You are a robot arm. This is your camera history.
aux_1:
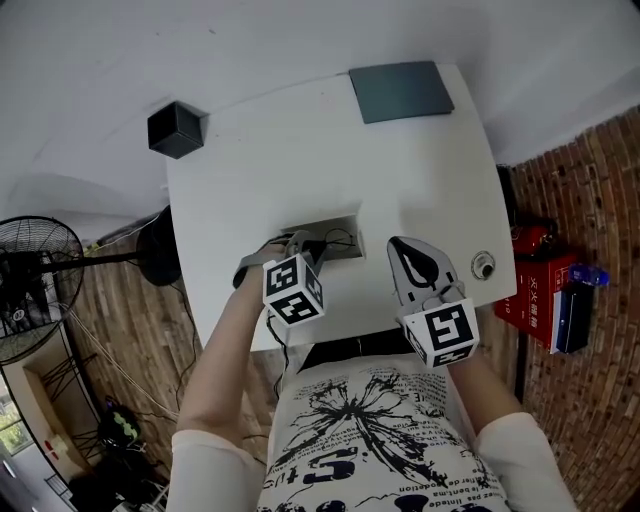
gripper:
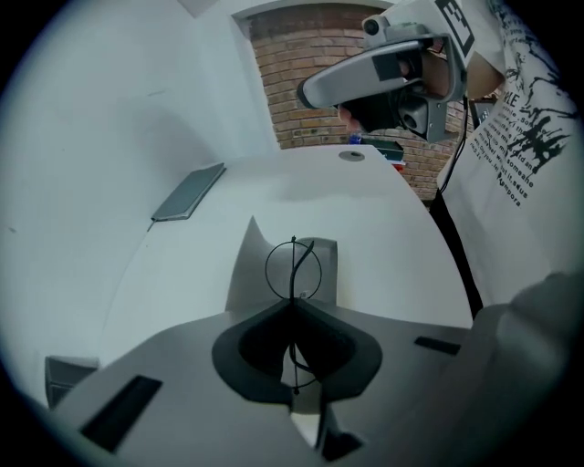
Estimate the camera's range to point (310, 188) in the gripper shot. 269 mm
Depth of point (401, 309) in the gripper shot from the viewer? 114 mm
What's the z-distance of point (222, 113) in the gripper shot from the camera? 543 mm
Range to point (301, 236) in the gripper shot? 198 mm
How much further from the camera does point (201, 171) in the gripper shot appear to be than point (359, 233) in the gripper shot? 219 mm
